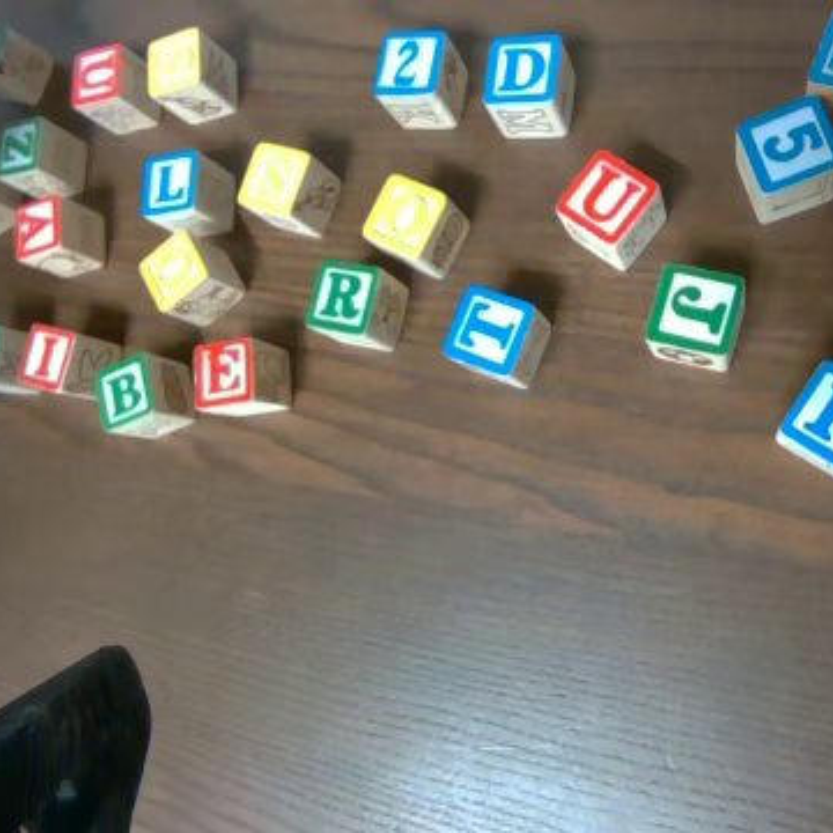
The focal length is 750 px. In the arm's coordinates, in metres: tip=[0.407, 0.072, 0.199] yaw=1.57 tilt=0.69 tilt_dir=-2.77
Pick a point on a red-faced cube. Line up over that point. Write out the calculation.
Red-faced cube: at (612, 209)
Going straight down, the gripper lands at: (655, 608)
Error right in the picture: about -0.007 m
Error up in the picture: about 0.148 m
Picture right, in the arm's axes = (cos(yaw), sin(yaw)) = (cos(1.57), sin(1.57)) = (0.001, 1.000)
Picture up, in the arm's axes = (-sin(yaw), cos(yaw)) = (-1.000, 0.001)
Move = error right * picture right + error up * picture up = -0.007 * (0.001, 1.000) + 0.148 * (-1.000, 0.001) = (-0.148, -0.007) m
Target = tip + move = (0.407, 0.072) + (-0.148, -0.007) = (0.259, 0.065) m
Length of the move = sqrt((-0.148)^2 + (-0.007)^2) = 0.148 m
Lined up to begin with (within 0.02 m)? 0.148 >= 0.02, so no
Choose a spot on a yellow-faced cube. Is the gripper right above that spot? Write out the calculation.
Yellow-faced cube: at (417, 227)
Going straight down, the gripper lands at: (655, 608)
Error right in the picture: about -0.087 m
Error up in the picture: about 0.152 m
Picture right, in the arm's axes = (cos(yaw), sin(yaw)) = (cos(1.57), sin(1.57)) = (0.001, 1.000)
Picture up, in the arm's axes = (-sin(yaw), cos(yaw)) = (-1.000, 0.001)
Move = error right * picture right + error up * picture up = -0.087 * (0.001, 1.000) + 0.152 * (-1.000, 0.001) = (-0.152, -0.087) m
Target = tip + move = (0.407, 0.072) + (-0.152, -0.087) = (0.255, -0.015) m
Length of the move = sqrt((-0.152)^2 + (-0.087)^2) = 0.175 m
Lined up (within 0.02 m)? 0.175 >= 0.02, so no
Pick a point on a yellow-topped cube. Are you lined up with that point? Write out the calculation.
Yellow-topped cube: at (190, 276)
Going straight down, the gripper lands at: (655, 608)
Error right in the picture: about -0.199 m
Error up in the picture: about 0.145 m
Picture right, in the arm's axes = (cos(yaw), sin(yaw)) = (cos(1.57), sin(1.57)) = (0.001, 1.000)
Picture up, in the arm's axes = (-sin(yaw), cos(yaw)) = (-1.000, 0.001)
Move = error right * picture right + error up * picture up = -0.199 * (0.001, 1.000) + 0.145 * (-1.000, 0.001) = (-0.145, -0.199) m
Target = tip + move = (0.407, 0.072) + (-0.145, -0.199) = (0.262, -0.127) m
Length of the move = sqrt((-0.145)^2 + (-0.199)^2) = 0.246 m
Lined up (within 0.02 m)? 0.246 >= 0.02, so no
